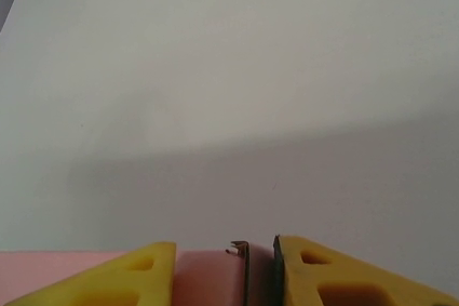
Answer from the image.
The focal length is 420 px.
How far apart are the fingertips and the paper box at 207,298? Answer: about 0.5 inches
